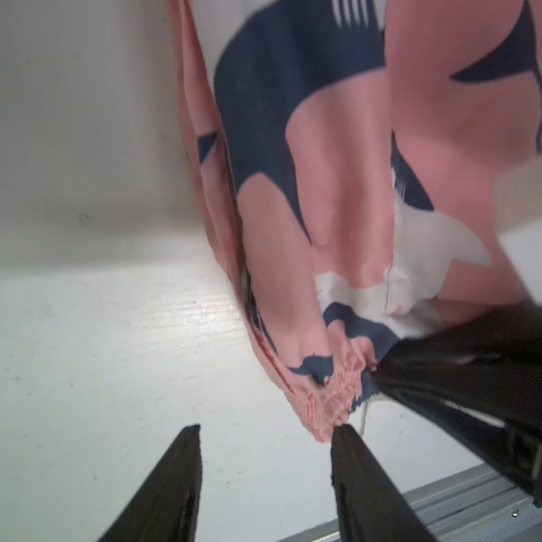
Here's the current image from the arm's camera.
Input: How far across, left or right, is the pink cloth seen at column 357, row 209 from the jaws? No need to be exact.
Output: 3 cm right
Input: After going 8 cm forward, am I still short of the pink cloth?
Output: no
Input: How far is the pink cloth from the tool's pointing line, up or down, in the wrist camera image? No need to be exact.
Output: 5 cm up
